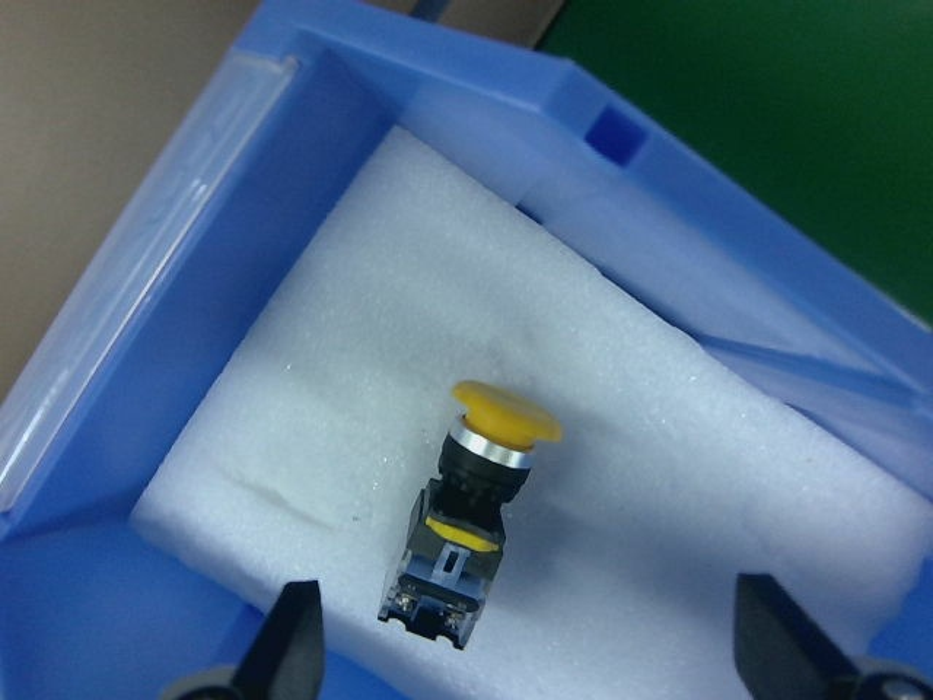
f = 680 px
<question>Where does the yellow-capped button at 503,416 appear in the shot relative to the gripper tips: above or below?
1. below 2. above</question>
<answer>2. above</answer>
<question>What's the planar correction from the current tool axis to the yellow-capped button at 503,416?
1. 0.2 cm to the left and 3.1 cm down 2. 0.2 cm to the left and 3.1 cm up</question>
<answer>2. 0.2 cm to the left and 3.1 cm up</answer>
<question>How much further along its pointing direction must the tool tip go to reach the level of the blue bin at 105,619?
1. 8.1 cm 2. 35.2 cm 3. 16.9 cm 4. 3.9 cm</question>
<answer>4. 3.9 cm</answer>
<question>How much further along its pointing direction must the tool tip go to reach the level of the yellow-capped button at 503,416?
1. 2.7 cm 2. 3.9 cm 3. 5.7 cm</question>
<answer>3. 5.7 cm</answer>
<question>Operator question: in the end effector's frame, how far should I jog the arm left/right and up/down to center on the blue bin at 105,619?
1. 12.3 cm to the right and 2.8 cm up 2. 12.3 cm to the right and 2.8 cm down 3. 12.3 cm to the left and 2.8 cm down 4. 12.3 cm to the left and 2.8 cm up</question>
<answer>3. 12.3 cm to the left and 2.8 cm down</answer>
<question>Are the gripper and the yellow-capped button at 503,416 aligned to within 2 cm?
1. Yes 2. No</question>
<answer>2. No</answer>
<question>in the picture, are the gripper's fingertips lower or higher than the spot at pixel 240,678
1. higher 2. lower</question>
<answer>1. higher</answer>
